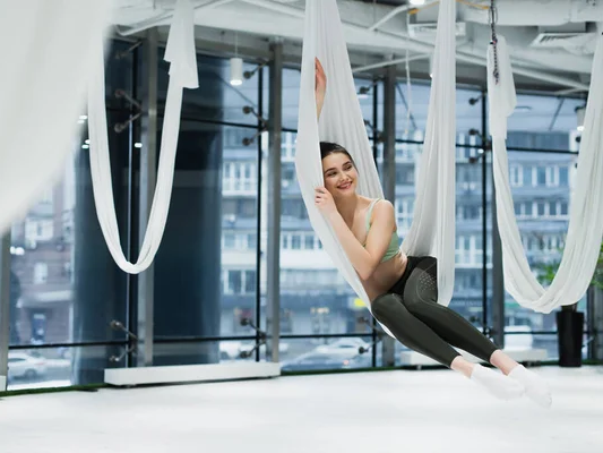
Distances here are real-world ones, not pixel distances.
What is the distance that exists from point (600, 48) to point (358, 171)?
2927 mm

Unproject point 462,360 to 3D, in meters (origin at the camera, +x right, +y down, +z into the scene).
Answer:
(0.71, 0.60, 4.16)

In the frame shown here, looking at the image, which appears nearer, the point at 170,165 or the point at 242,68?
the point at 170,165

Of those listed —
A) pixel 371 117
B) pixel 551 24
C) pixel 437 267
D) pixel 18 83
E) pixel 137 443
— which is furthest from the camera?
pixel 371 117

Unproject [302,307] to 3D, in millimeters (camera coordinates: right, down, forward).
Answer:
(13, 948, 10938)

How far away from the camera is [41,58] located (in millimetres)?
2214

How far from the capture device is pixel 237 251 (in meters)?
10.4

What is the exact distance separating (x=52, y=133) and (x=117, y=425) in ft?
14.9

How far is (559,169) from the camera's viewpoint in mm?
12348

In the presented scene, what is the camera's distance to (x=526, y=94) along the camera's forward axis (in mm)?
12383

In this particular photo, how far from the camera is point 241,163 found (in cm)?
1046

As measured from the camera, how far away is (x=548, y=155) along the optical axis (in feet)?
40.4

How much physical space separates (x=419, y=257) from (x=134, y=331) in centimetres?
556

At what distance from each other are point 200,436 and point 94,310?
12.8ft

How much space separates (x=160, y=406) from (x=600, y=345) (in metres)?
7.04

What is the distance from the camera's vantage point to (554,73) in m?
12.1

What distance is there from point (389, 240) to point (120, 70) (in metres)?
5.87

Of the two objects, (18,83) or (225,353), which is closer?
(18,83)

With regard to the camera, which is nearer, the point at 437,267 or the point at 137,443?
the point at 437,267

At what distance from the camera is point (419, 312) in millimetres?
4369

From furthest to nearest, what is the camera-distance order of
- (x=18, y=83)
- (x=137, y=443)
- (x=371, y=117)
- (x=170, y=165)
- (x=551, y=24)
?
(x=371, y=117)
(x=551, y=24)
(x=170, y=165)
(x=137, y=443)
(x=18, y=83)

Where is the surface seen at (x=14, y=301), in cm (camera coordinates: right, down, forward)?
(-277, 73, 896)

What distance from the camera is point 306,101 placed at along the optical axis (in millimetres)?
4715
